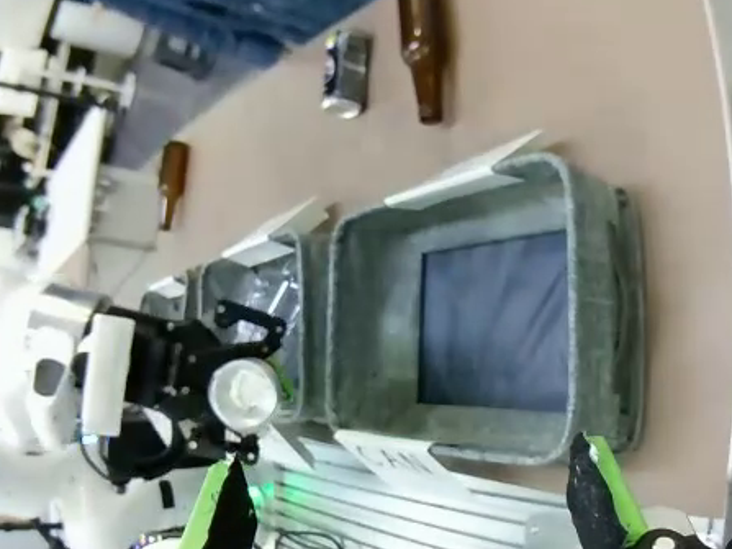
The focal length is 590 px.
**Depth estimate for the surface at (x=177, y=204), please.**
1257 mm

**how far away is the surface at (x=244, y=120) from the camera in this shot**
1045 mm

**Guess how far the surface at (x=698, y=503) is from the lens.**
378 mm

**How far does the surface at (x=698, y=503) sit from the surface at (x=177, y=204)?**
1146 mm

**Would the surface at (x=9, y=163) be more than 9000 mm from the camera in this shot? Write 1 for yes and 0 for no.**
0

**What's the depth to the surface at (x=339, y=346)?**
597 mm

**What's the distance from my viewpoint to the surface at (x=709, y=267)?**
401 mm

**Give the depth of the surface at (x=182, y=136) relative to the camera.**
1286 mm

